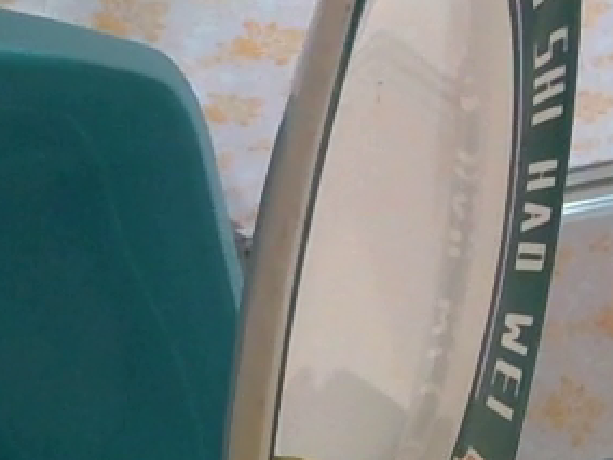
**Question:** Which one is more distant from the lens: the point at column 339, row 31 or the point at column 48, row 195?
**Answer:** The point at column 48, row 195.

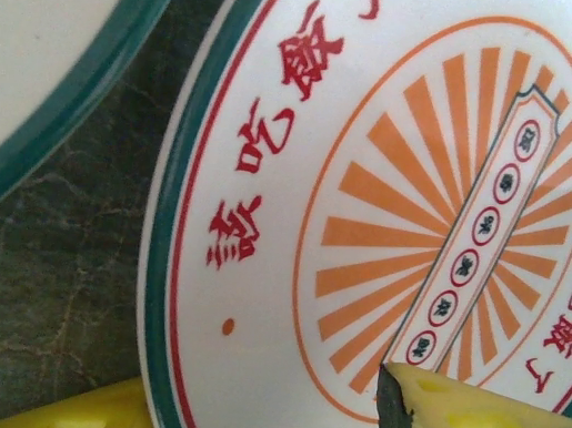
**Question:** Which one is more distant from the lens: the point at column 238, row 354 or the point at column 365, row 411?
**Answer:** The point at column 365, row 411.

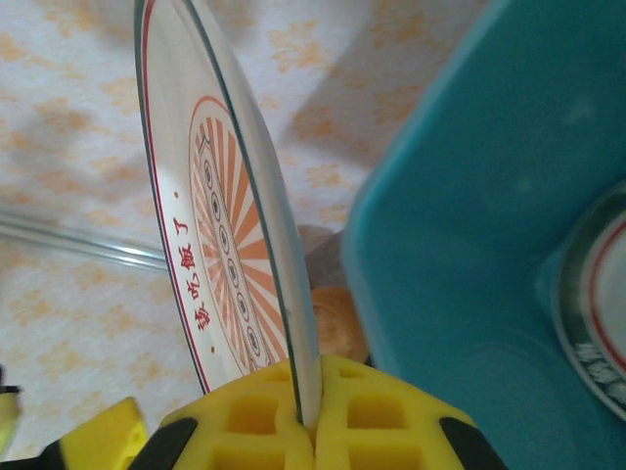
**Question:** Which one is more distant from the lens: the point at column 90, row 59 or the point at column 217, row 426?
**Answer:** The point at column 90, row 59.

